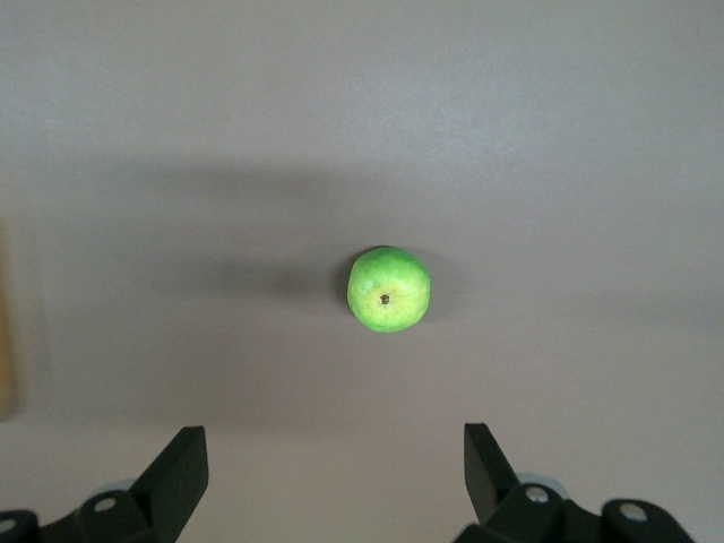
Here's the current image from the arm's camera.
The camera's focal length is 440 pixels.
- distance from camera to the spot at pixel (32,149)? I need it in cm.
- approx. 41.6cm
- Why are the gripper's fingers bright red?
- The gripper's fingers are not red; they are black.
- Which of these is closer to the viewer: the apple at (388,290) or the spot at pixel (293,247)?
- the apple at (388,290)
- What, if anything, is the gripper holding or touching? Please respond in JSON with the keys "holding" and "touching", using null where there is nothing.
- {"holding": null, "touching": null}
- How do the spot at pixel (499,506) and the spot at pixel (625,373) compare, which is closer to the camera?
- the spot at pixel (499,506)
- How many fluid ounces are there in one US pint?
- There are 16 US fluid ounces in one US pint.
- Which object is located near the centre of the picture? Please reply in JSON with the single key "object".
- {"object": "green apple"}
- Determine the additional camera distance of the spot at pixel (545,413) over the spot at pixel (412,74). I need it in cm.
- approx. 9.5cm
